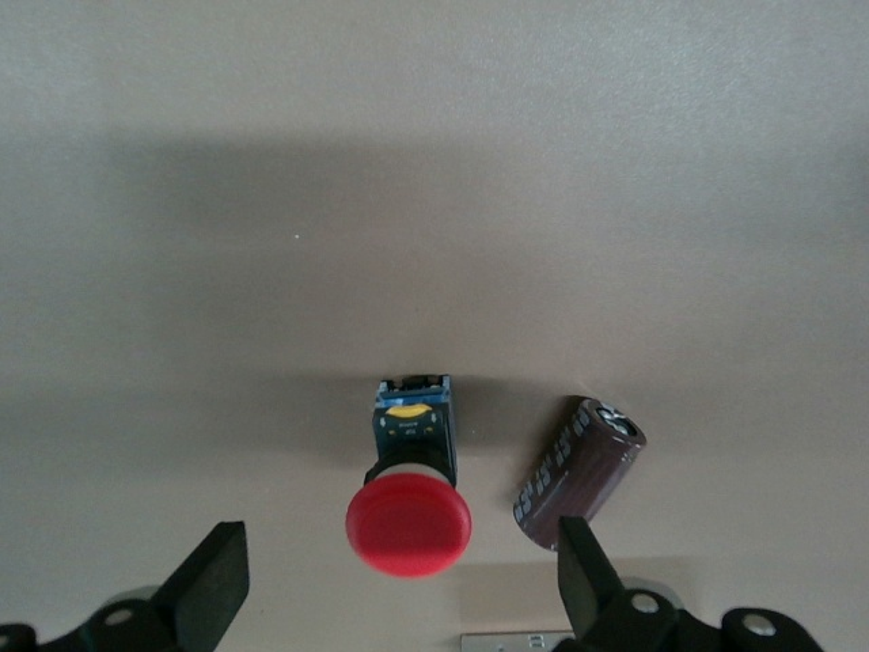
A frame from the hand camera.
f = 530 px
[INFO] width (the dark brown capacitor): 3.0cm
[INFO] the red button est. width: 3.8cm
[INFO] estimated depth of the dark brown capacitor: 20.6cm
